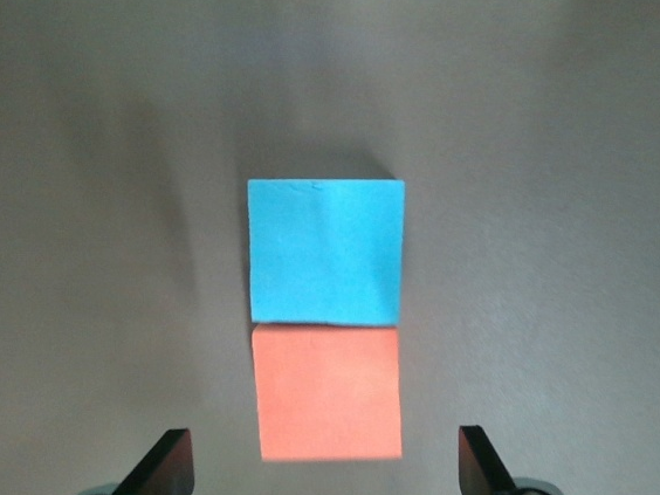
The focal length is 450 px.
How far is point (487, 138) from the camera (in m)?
0.224
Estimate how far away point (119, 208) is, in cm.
24.0
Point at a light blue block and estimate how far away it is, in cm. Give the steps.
Pixel: (325, 236)
Edge pixels: (251, 251), (401, 253)
Span in pixels = sqrt((401 - 251)^2 + (253 - 251)^2) = 150 px
Physical span: about 6.0 cm
Depth = focal length * physical span / span in pixels = 450 * 6.0 / 150 = 18.0 cm
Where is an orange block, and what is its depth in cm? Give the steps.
Pixel: (325, 379)
Edge pixels: (257, 393), (398, 390)
Span in pixels = sqrt((398 - 257)^2 + (393 - 390)^2) = 141 px
Physical span: about 6.1 cm
Depth = focal length * physical span / span in pixels = 450 * 6.1 / 141 = 19.5 cm
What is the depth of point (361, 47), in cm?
21.9
